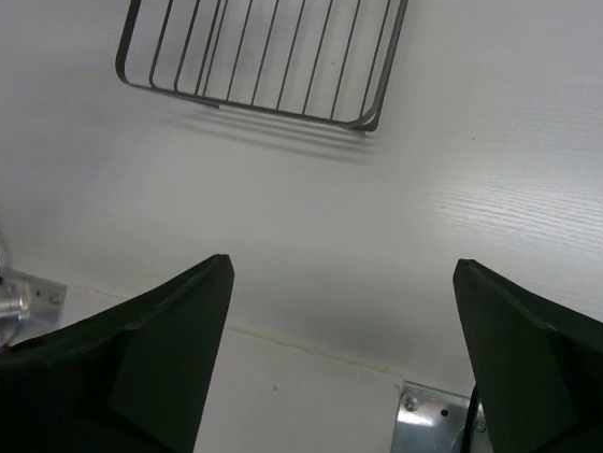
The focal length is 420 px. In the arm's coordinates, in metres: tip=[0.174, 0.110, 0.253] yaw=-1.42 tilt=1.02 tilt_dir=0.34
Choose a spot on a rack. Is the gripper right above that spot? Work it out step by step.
Rack: at (276, 28)
Spot straight below the gripper: (422, 263)
Offset right in the image ≈ -0.150 m
Offset up in the image ≈ 0.257 m
Image right, in the arm's axes = (cos(yaw), sin(yaw)) = (cos(-1.42), sin(-1.42)) = (0.150, -0.989)
Image up, in the arm's axes = (-sin(yaw), cos(yaw)) = (0.989, 0.150)
Move = offset right × image right + offset up × image up = -0.150 × (0.150, -0.989) + 0.257 × (0.989, 0.150) = (0.232, 0.187) m
New position = tip + move = (0.174, 0.110) + (0.232, 0.187) = (0.406, 0.297) m
Length of the move = √(0.232² + 0.187²) = 0.298 m
Lined up (within 0.02 m)? 0.298 ≥ 0.02, so no
